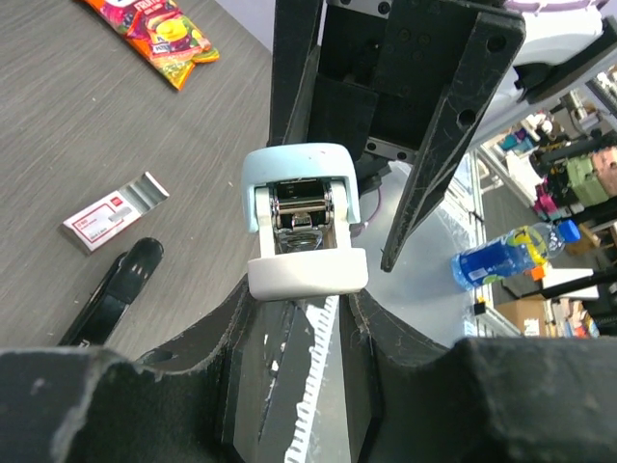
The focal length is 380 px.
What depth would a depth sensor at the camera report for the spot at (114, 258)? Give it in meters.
0.39
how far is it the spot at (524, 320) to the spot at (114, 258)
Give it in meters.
2.58
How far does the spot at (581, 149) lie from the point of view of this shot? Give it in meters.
1.25
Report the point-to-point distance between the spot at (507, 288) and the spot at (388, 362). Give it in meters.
3.42
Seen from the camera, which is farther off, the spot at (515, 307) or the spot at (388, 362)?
spot at (515, 307)
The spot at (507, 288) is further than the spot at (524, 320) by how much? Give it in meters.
0.68
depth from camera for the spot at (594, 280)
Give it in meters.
2.84
